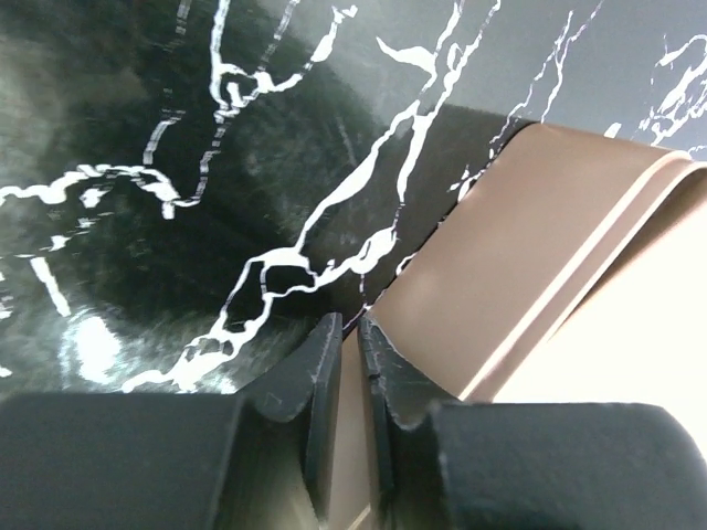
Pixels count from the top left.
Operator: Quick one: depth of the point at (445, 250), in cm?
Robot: 15.9 centimeters
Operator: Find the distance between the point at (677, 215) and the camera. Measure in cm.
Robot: 14.8 centimeters
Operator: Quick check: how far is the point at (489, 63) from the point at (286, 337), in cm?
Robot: 11.9 centimeters
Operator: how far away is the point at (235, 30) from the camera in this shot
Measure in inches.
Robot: 4.1 inches
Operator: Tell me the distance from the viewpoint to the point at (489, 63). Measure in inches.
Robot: 5.8 inches
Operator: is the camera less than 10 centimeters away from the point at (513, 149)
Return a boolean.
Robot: false
